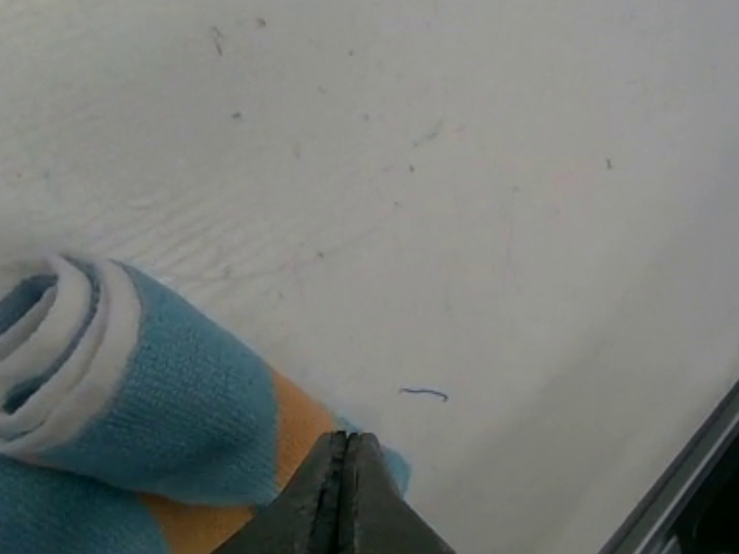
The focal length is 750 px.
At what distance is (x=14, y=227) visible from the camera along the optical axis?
17.8cm

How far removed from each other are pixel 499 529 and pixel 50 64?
0.754ft

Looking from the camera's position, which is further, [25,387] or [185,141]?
[185,141]

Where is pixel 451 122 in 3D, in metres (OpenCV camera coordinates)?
(0.029, -0.054, 0.263)

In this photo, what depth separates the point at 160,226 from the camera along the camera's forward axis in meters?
0.200

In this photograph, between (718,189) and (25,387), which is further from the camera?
(718,189)

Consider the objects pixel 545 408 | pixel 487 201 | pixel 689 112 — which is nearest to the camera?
pixel 487 201

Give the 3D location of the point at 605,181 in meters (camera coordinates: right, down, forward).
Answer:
(0.102, -0.041, 0.322)

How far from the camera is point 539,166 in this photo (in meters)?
0.295

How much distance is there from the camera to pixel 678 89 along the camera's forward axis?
1.159 feet

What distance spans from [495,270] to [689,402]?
172 mm

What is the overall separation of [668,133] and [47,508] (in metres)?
0.306

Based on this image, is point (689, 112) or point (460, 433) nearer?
point (460, 433)

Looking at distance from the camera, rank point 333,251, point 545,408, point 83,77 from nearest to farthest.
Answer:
point 83,77 < point 333,251 < point 545,408

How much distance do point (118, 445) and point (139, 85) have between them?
0.092m

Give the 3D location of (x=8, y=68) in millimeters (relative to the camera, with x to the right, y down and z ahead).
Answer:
(-82, -48, 175)

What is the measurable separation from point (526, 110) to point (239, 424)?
0.580 ft

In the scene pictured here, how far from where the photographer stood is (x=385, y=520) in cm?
9.5

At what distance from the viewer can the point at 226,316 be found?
8.44 inches

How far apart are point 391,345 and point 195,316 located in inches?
3.95

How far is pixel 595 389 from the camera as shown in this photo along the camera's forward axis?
33.0 centimetres

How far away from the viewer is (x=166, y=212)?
0.660ft

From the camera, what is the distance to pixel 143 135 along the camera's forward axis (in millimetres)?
196
